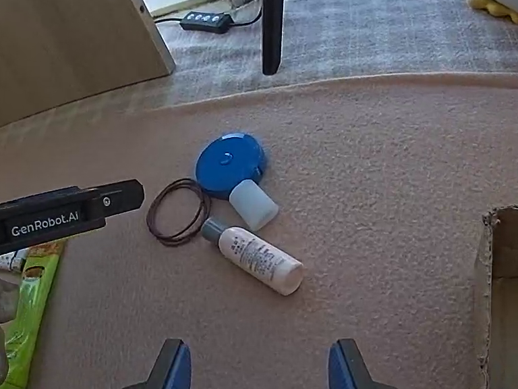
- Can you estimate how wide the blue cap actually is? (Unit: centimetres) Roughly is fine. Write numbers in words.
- Five centimetres
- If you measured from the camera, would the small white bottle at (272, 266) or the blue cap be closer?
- The small white bottle
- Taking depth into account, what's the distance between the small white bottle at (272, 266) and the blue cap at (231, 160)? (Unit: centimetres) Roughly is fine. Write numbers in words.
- Nine centimetres
